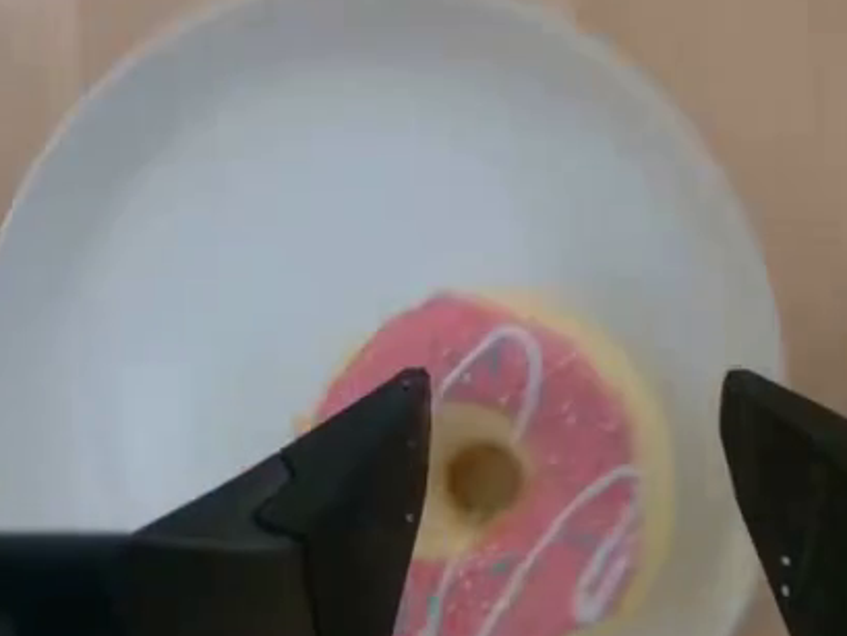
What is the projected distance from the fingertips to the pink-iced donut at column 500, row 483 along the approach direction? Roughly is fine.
1 in

